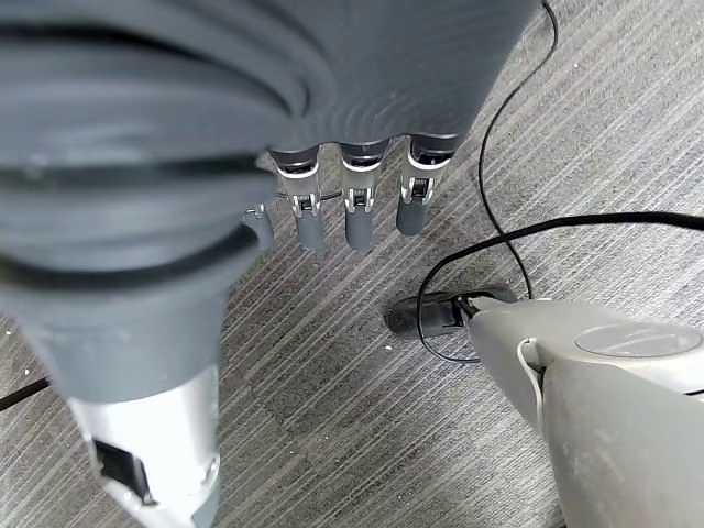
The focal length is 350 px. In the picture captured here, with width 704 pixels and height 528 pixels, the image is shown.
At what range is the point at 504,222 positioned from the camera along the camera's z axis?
52.2cm

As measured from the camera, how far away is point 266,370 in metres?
0.630

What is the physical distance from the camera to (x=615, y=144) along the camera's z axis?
1.583ft

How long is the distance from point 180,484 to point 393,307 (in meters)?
0.515

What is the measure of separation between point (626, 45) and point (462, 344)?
1.568ft

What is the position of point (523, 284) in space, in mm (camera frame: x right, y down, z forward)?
(283, 5, 520)

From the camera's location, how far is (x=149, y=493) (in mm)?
61

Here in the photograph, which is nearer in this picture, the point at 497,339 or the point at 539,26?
the point at 497,339

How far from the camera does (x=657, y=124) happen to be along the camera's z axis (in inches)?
18.46

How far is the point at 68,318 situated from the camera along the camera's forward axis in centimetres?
4.5

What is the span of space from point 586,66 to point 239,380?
738 millimetres

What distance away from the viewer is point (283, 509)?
63.9 centimetres

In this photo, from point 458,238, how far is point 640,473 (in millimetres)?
456

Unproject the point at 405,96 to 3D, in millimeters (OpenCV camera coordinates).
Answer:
(17, -45, 84)

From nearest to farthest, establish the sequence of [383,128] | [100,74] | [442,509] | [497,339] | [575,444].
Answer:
[100,74] < [383,128] < [575,444] < [497,339] < [442,509]

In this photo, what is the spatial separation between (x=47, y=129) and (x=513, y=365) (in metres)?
0.261

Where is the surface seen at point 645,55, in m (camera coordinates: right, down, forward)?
(0.426, -0.310, 0.466)

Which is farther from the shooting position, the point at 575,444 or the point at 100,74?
the point at 575,444

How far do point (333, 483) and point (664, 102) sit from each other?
766 mm

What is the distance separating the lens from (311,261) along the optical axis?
1.954ft

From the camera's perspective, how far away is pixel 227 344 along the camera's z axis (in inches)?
25.46

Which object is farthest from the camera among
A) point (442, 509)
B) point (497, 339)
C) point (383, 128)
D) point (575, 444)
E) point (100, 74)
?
point (442, 509)

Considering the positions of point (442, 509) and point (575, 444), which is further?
point (442, 509)
